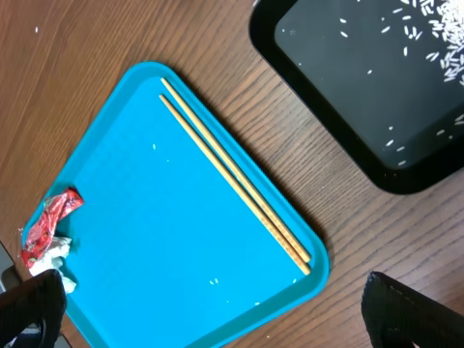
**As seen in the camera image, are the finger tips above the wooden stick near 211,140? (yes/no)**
No.

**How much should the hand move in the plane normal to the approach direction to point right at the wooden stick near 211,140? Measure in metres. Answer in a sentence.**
Move the gripper 0.002 metres left and 0.034 metres down.

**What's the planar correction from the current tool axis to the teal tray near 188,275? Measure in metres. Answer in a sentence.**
The sideways and vertical offset from the gripper's axis to the teal tray near 188,275 is 0.031 metres left and 0.209 metres down.

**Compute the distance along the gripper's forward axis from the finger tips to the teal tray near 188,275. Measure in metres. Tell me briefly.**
Approx. 0.231 metres.

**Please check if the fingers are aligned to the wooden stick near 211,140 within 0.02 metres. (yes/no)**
No

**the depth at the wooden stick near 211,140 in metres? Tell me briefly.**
Estimated at 0.327 metres.

